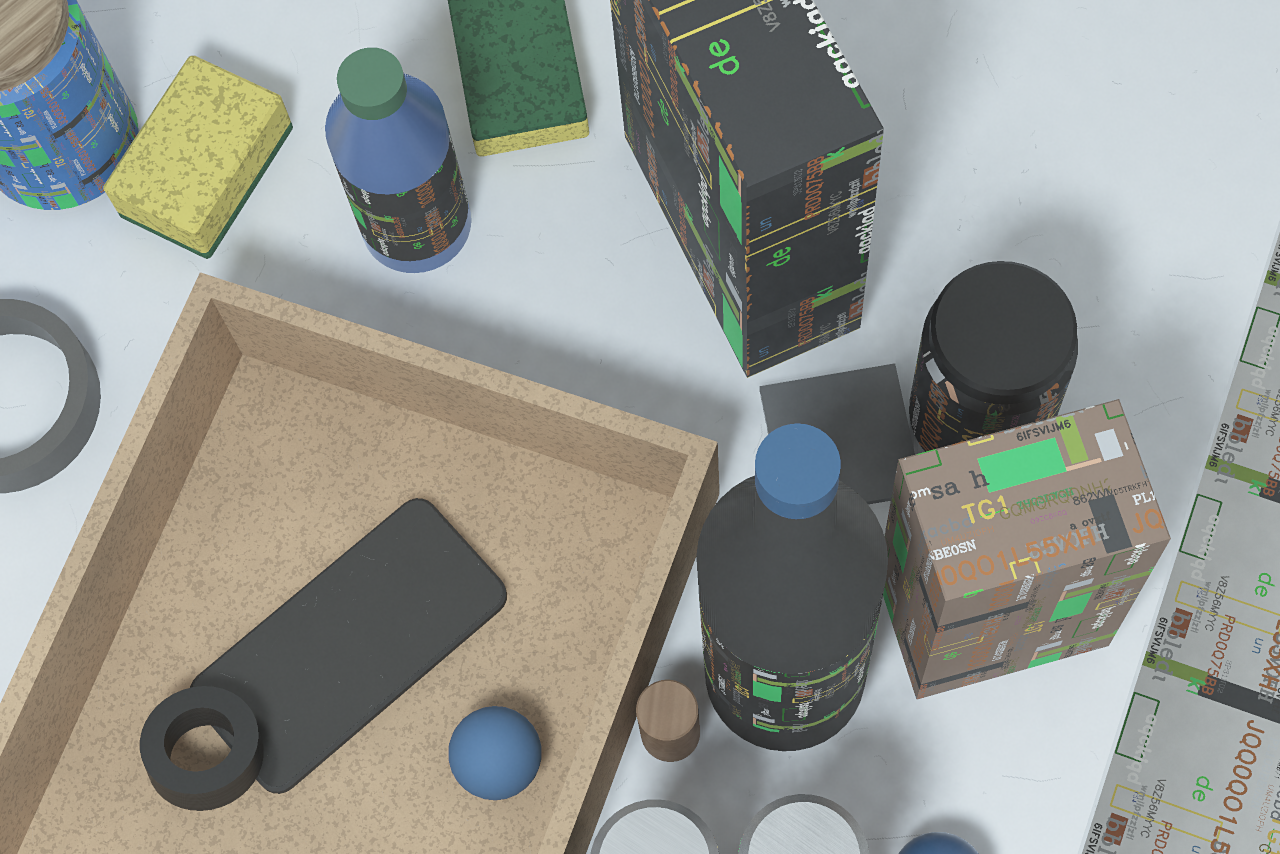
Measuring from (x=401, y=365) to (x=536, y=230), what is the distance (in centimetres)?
13.3

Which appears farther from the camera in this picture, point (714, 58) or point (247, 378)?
point (247, 378)

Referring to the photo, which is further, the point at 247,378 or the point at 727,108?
the point at 247,378

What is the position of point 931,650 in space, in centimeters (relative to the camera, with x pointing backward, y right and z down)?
(-99.6, 12.6, 9.7)

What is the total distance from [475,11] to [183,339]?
0.243 meters

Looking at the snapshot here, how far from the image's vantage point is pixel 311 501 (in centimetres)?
112.7

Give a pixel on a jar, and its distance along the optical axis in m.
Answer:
(992, 354), 1.019 m

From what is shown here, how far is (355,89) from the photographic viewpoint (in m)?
1.034

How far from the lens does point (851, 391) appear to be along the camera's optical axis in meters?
1.132

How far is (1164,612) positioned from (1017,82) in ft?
2.915

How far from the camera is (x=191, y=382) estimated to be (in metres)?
1.099

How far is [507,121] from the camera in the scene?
1.169 meters

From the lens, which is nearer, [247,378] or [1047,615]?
[1047,615]

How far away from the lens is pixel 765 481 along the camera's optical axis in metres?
0.806

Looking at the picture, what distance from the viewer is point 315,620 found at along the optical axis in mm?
1098

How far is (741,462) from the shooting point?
1128 millimetres

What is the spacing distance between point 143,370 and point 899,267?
15.09 inches

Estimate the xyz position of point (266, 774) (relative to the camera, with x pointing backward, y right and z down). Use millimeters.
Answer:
(-1074, -174, 162)

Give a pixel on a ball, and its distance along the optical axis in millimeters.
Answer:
(494,753), 1038 millimeters
